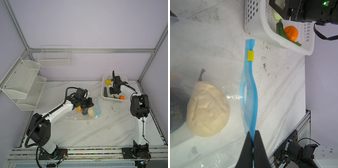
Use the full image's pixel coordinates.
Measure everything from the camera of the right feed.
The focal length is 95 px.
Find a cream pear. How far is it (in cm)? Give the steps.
Pixel: (207, 110)
Opposite edges: (190, 98), (229, 112)
Apparent span = √((229 - 190)² + (112 - 98)²) = 41 px
Actual span ≈ 6.3 cm
Distance = focal length × actual span / apparent span = 95 × 6.3 / 41 = 14.6 cm
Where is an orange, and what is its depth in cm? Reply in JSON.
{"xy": [291, 32], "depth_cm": 32.1}
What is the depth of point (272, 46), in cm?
34.7
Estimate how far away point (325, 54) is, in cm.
52.2
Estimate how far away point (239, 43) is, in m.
0.254
